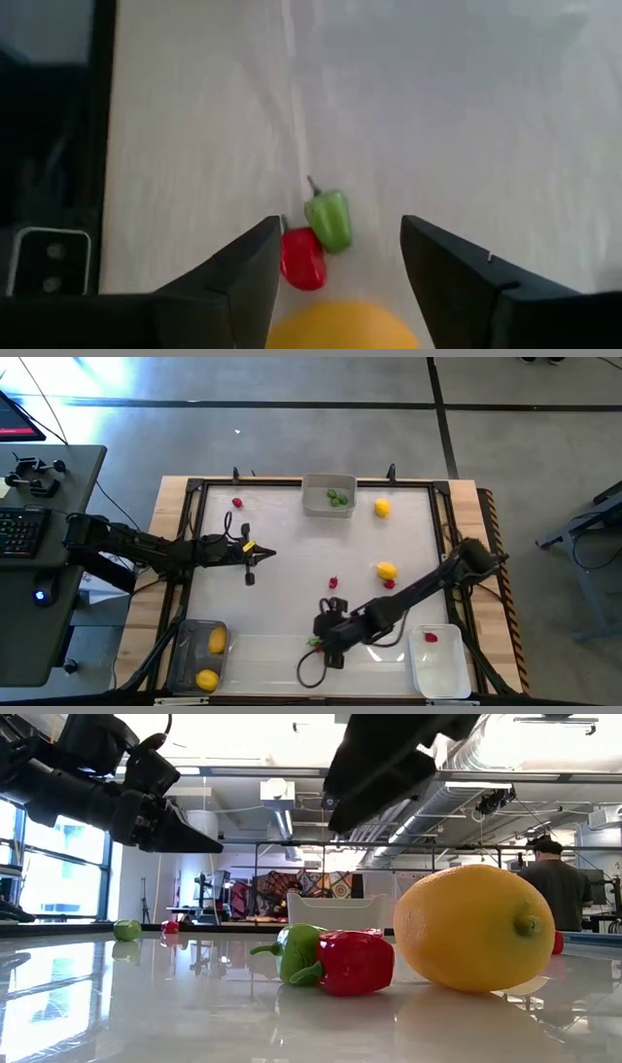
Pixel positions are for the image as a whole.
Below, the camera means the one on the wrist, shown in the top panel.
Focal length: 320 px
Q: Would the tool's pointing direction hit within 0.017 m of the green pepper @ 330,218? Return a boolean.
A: False
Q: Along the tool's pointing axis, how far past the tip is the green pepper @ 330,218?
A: 6 cm.
